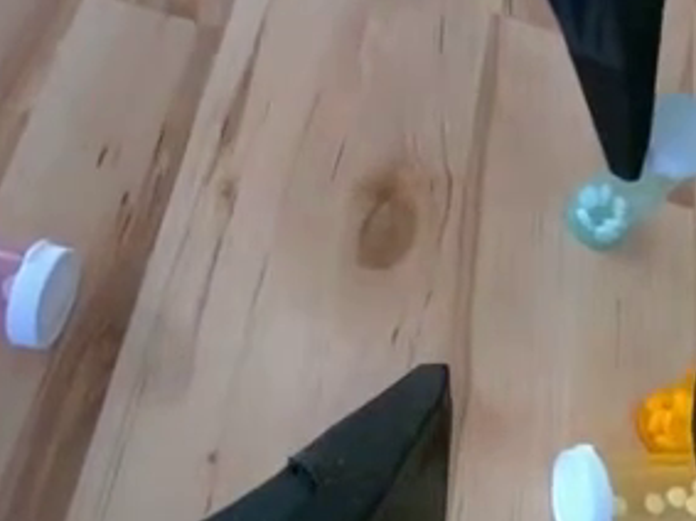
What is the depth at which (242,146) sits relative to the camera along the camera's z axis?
10.48 inches

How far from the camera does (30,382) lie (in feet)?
0.758

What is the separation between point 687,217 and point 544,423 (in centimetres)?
10.0

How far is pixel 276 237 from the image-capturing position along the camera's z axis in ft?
0.838

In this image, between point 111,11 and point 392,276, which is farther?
point 111,11

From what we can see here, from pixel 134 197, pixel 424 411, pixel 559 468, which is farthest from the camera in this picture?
pixel 134 197

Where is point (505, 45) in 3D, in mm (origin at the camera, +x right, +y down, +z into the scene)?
(60, -82, 298)

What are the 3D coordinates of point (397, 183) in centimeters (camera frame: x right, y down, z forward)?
(1.7, -2.6, 26.8)

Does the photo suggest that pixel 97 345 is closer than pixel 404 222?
Yes

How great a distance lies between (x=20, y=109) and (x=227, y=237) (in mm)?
71

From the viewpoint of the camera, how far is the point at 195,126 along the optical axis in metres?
0.267

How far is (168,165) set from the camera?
26.0 cm

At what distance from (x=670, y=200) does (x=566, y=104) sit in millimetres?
53

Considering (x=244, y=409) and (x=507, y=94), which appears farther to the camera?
(x=507, y=94)

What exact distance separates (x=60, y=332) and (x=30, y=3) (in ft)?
0.365

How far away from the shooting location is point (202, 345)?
9.44 inches

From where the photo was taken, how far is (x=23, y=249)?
243mm

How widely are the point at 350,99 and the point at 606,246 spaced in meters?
0.102

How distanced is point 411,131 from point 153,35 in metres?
0.089

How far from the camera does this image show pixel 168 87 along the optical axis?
0.271 meters

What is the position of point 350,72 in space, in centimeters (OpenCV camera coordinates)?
(0.2, -6.5, 28.3)

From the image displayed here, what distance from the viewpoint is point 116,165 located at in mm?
258

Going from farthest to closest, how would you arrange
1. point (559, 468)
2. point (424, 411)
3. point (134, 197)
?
point (134, 197) > point (559, 468) > point (424, 411)
